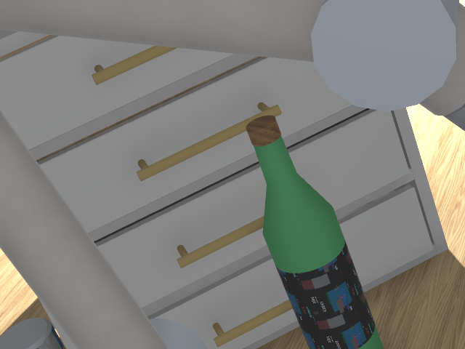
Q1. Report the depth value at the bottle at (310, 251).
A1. Around 34.2 inches

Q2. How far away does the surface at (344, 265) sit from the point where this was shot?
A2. Around 35.2 inches

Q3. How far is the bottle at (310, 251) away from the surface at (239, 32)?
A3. Around 12.4 inches

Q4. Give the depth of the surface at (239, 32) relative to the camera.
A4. Around 24.1 inches

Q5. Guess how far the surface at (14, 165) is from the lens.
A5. Around 30.4 inches

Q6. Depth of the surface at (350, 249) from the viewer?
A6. Around 40.6 inches

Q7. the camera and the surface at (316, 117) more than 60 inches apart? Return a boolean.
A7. False

